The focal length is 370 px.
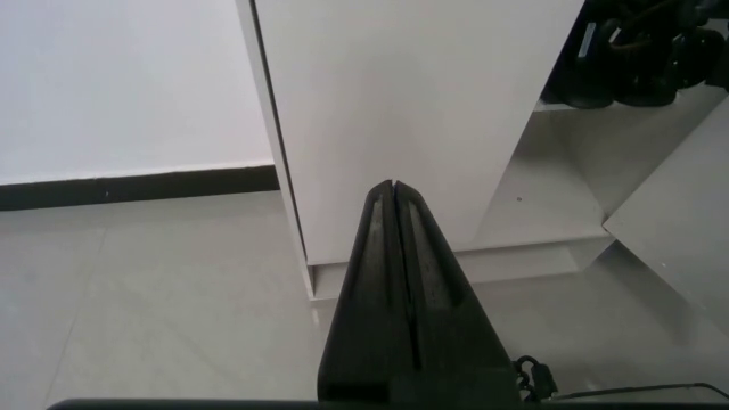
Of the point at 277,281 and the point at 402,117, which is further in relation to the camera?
the point at 277,281

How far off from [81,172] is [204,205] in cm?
21.3

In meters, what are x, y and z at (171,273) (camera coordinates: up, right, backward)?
(-0.112, -0.329, -0.639)

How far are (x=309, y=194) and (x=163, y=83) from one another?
337 millimetres

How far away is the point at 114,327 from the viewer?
1.934ft

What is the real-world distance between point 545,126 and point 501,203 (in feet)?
0.615

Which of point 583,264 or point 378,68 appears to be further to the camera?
point 583,264

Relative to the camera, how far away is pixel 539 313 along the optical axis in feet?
2.048

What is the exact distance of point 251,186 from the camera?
0.713 metres

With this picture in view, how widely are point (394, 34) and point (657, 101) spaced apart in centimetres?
31.5

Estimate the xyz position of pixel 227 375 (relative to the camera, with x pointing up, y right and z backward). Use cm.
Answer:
(-25.0, -20.3, -55.6)

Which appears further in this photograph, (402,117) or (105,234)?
(105,234)

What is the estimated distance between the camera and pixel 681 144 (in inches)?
17.20

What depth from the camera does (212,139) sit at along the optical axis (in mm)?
636

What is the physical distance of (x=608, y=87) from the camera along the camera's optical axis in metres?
0.388

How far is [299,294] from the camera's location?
0.629 m

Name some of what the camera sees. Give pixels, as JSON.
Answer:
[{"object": "slippers", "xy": [621, 46]}]

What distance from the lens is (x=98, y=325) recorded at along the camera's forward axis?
59.1 centimetres
